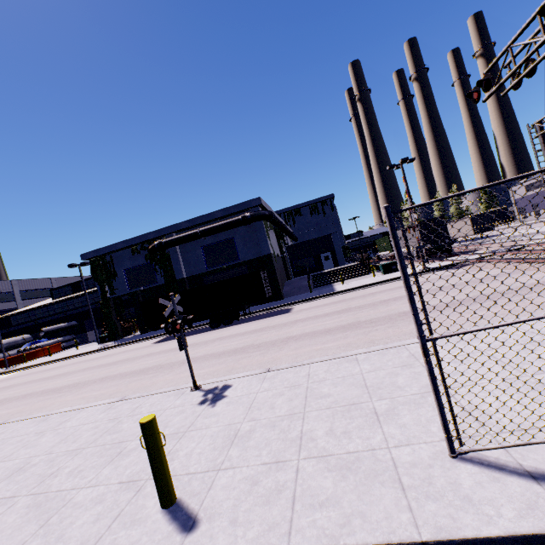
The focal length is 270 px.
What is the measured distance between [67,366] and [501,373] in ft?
91.1

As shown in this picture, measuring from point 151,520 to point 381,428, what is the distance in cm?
335

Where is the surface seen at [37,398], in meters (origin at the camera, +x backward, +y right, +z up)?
(-13.60, -11.75, -6.27)

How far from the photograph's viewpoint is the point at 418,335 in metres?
3.26

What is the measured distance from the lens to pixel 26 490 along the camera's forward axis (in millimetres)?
4977

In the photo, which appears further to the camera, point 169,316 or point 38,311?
point 38,311

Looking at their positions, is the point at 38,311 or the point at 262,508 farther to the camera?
the point at 38,311

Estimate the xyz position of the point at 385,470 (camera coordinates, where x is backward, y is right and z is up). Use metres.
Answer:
(-3.32, 1.37, -2.41)

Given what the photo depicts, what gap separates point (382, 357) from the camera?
6.74 metres

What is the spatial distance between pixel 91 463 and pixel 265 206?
26.1 meters

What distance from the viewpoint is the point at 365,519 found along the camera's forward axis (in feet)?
9.09

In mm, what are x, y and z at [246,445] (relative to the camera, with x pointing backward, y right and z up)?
(-4562, -435, -2901)

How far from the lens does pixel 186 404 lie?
22.9ft

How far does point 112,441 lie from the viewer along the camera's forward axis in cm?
602

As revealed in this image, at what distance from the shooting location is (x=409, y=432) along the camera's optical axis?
3869 mm

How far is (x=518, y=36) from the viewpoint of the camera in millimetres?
9688

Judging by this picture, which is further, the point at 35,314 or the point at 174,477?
the point at 35,314

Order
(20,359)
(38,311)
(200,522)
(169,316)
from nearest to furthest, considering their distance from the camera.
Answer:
1. (200,522)
2. (169,316)
3. (20,359)
4. (38,311)

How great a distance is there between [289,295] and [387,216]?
87.6ft

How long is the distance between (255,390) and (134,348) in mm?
19309

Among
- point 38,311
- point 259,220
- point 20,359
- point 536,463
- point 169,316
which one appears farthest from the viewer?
point 38,311

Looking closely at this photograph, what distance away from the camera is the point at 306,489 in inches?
132

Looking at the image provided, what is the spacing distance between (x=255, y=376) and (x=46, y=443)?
547 cm
